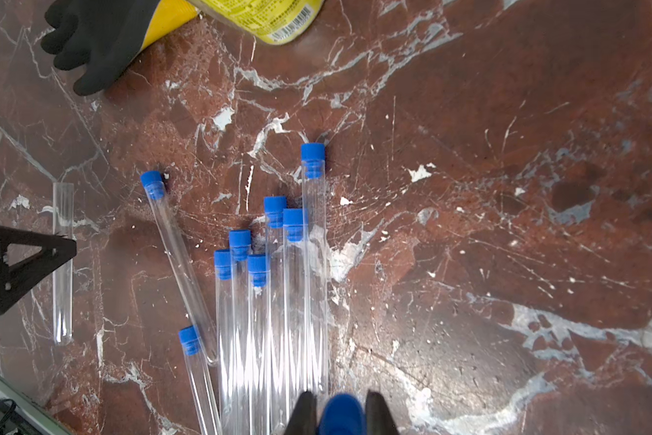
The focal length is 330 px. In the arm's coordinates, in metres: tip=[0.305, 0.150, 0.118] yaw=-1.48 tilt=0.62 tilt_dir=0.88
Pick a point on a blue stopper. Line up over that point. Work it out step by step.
Blue stopper: at (344, 412)
Where the gripper would land: (340, 405)
Error right in the picture ≈ 0.005 m
Error up in the picture ≈ 0.004 m
Picture right, in the arm's axes = (cos(yaw), sin(yaw)) = (cos(-1.48), sin(-1.48)) = (0.091, -0.996)
Picture up, in the arm's axes = (-sin(yaw), cos(yaw)) = (0.996, 0.091)
Move = error right × picture right + error up × picture up = 0.005 × (0.091, -0.996) + 0.004 × (0.996, 0.091) = (0.004, -0.005) m
Target = tip + move = (0.305, 0.150) + (0.004, -0.005) = (0.309, 0.145) m
Length of the move = √(0.004² + (-0.005)²) = 0.006 m
Lined up before moving (within 0.02 m)? 0.006 < 0.02, so yes
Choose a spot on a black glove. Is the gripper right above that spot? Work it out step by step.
Black glove: at (114, 12)
Where the gripper would land: (340, 405)
Error right in the picture ≈ -0.262 m
Error up in the picture ≈ 0.204 m
Picture right, in the arm's axes = (cos(yaw), sin(yaw)) = (cos(-1.48), sin(-1.48)) = (0.091, -0.996)
Picture up, in the arm's axes = (-sin(yaw), cos(yaw)) = (0.996, 0.091)
Move = error right × picture right + error up × picture up = -0.262 × (0.091, -0.996) + 0.204 × (0.996, 0.091) = (0.179, 0.280) m
Target = tip + move = (0.305, 0.150) + (0.179, 0.280) = (0.484, 0.430) m
Length of the move = √(0.179² + 0.280²) = 0.332 m
Lined up (within 0.02 m)? 0.332 ≥ 0.02, so no
